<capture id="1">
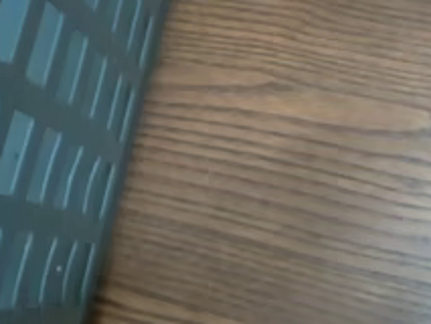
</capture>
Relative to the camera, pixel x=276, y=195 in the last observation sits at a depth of three hundred thirty millimetres.
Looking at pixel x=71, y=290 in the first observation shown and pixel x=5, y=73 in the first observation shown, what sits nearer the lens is pixel x=5, y=73 in the first observation shown.
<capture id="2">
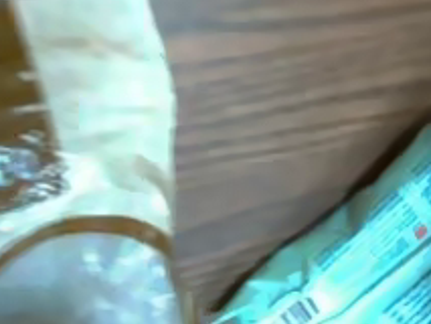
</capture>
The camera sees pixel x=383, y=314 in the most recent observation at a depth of two hundred thirty-nine millimetres.
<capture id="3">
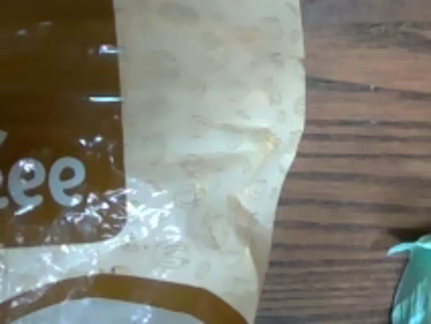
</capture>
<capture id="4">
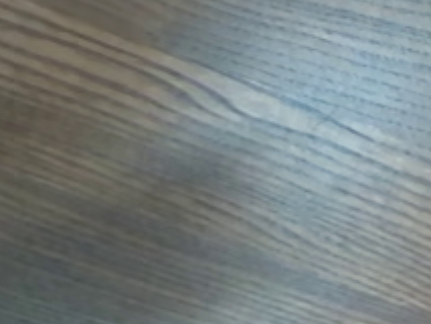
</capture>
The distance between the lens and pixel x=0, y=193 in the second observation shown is two hundred four millimetres.
